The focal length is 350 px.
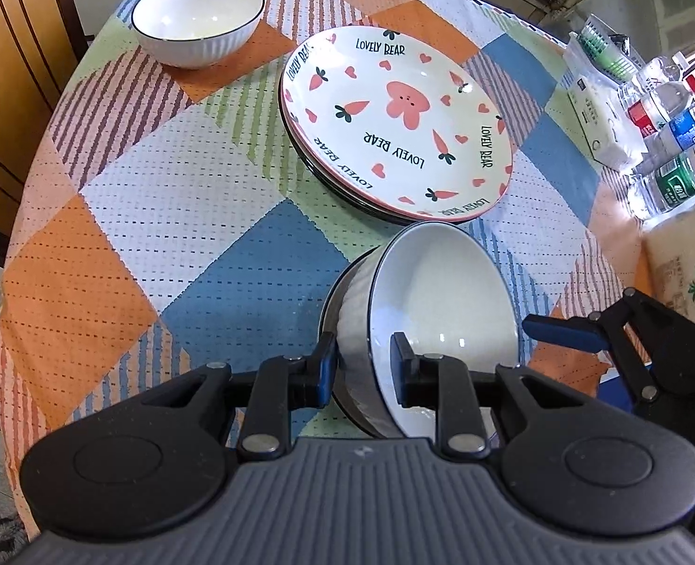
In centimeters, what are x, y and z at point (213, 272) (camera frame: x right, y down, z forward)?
(-8.9, -0.6, 22.2)

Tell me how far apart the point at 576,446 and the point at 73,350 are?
0.26 m

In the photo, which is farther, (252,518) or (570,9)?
(570,9)

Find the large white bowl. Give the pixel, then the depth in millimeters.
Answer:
(443,307), 183 millimeters

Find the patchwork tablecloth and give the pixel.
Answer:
(122, 233)

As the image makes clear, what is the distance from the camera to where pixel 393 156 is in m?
0.25

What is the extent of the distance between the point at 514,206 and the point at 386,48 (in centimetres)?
19.5

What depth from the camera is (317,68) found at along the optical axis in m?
0.24

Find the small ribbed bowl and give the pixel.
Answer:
(199, 17)

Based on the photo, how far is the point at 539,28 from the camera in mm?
480

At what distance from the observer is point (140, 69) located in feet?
0.78

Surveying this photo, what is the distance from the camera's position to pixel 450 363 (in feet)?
0.34

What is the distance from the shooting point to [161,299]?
207 mm

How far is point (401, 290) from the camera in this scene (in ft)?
0.56

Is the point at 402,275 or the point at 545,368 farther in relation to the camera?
the point at 545,368

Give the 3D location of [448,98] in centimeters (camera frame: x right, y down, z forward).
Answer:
(9.4, -17.1, 28.6)

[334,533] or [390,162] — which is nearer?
[334,533]

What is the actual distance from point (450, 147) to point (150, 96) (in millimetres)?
267

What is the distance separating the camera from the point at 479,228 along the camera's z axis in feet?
0.95

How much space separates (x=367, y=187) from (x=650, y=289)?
0.43 meters
